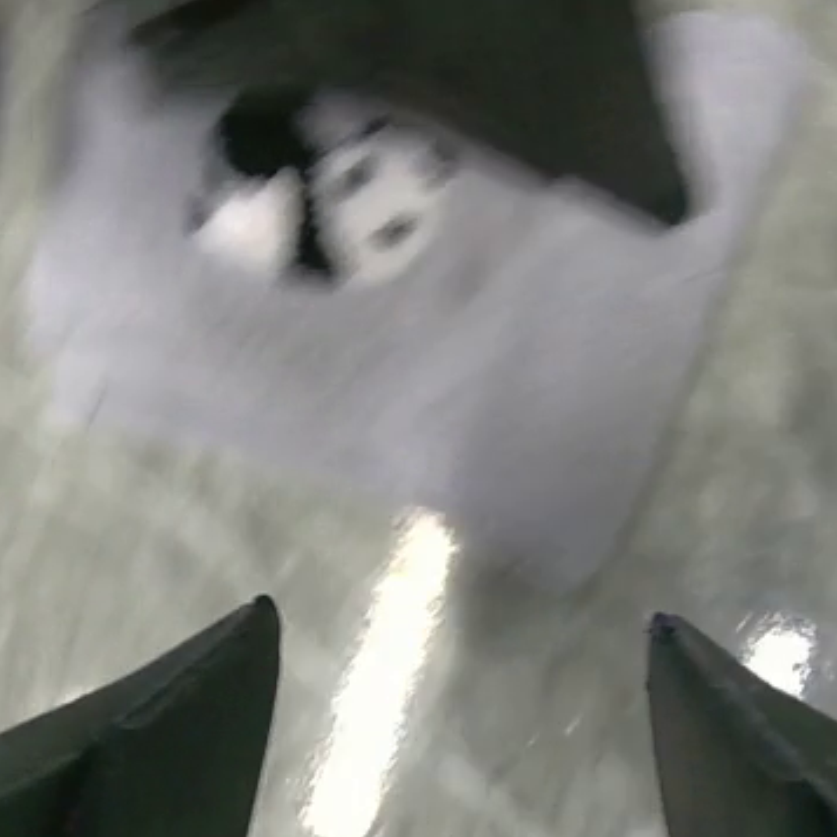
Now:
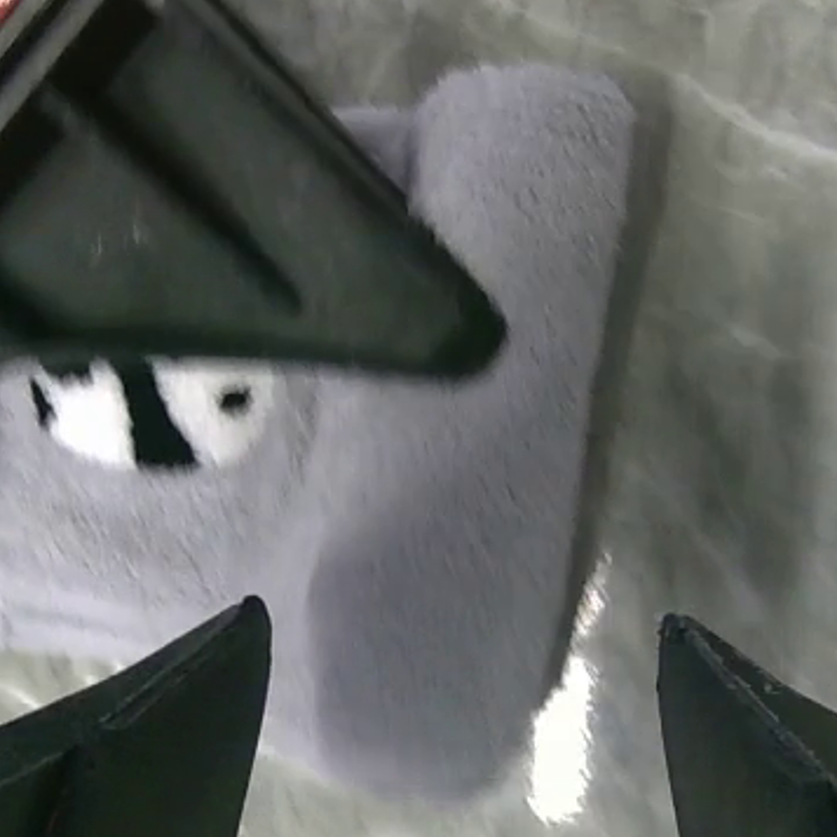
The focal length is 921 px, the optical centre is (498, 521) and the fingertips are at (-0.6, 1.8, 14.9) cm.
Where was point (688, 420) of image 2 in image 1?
[787, 352]
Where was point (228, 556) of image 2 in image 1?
[349, 369]
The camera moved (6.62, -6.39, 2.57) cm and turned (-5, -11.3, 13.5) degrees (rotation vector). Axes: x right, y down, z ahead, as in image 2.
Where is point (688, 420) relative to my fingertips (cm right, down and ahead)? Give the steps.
Match in image 1: (787, 352)
Lens distortion: small
Corrected for the turn = (787, 352) rotated by (5, 11.3, -13.5) degrees = (946, 157)
Parallax in y = 157 − 420 = -263 px
Pixels from centre = 157 − 521 = -364 px
Depth = (focal length × move down − pixels from centre × move ahead) / parallax = (921 × (-6.39) − (-364) × 2.57) / (-263) = (-5885.19 − (-935.48)) / (-263) = -4949.71 / (-263) = 18.8 cm
Right of the camera = (x − centre x) × depth / focal length = (688 − 498) × 18.8 / 921 = 3.9 cm
Down from the camera = (y − centre y) × depth / focal length = (420 − 521) × 18.8 / 921 = -2.1 cm
From the fingertips = (right, down, depth) − fingertips = (3.9, -2.1, 18.8) − (-0.6, 1.8, 14.9) = (4.5, -3.9, 3.9) cm
Between the fingers? no
